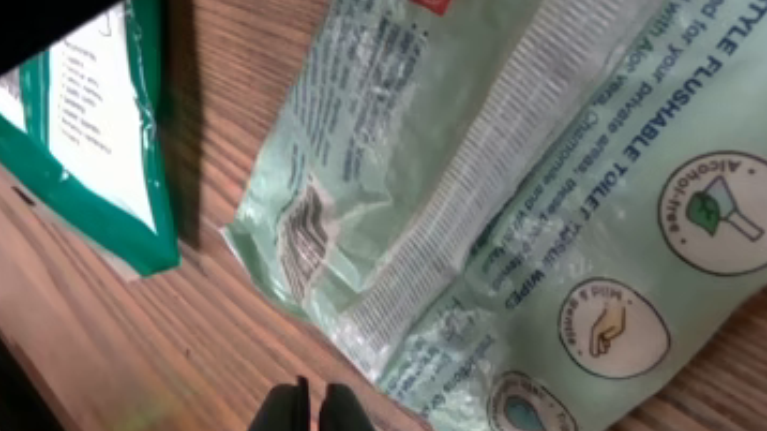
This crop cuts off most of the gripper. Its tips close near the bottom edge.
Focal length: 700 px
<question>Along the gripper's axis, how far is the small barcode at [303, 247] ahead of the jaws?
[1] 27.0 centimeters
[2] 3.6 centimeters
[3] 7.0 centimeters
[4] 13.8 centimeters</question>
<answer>2</answer>
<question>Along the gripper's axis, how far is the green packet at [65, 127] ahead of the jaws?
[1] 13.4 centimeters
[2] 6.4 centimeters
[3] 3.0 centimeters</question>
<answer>1</answer>
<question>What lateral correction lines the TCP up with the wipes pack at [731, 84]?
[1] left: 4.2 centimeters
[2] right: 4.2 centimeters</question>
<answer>2</answer>
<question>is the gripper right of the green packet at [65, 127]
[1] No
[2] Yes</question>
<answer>2</answer>
